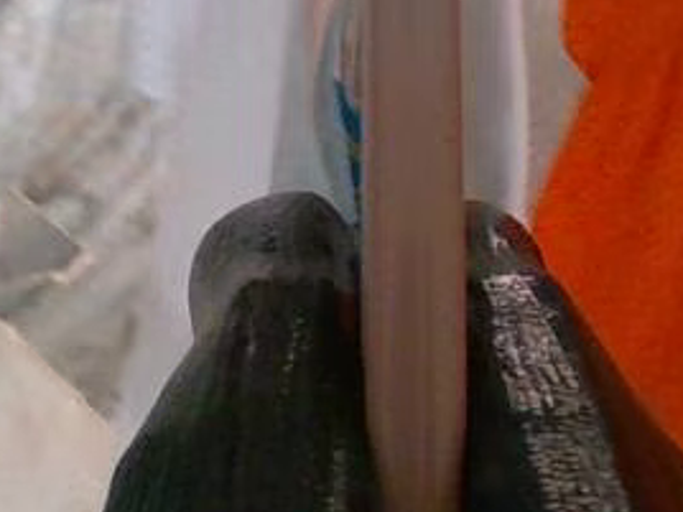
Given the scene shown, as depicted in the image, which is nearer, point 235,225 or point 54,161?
point 235,225

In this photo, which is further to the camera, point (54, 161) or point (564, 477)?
point (54, 161)

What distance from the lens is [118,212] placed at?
0.983 m

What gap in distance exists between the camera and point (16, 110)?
1035mm

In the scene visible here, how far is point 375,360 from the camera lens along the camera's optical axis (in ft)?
0.215

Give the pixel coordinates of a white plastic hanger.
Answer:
(409, 123)

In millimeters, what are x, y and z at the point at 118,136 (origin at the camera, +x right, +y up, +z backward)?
(-224, 120, -1034)

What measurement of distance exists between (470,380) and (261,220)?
2.2 centimetres

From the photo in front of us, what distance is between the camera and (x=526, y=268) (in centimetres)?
7.4

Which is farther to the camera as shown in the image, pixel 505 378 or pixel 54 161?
pixel 54 161

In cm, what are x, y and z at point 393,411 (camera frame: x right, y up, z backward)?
(0.3, -1.0, -6.5)

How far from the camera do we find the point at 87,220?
0.973 meters

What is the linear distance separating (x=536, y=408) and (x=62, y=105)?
1039 mm

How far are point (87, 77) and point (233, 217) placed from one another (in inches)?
40.85

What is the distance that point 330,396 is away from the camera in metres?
0.063

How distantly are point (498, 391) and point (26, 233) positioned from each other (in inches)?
37.13

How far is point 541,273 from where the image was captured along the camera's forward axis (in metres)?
0.074

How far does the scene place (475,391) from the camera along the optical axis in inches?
2.62
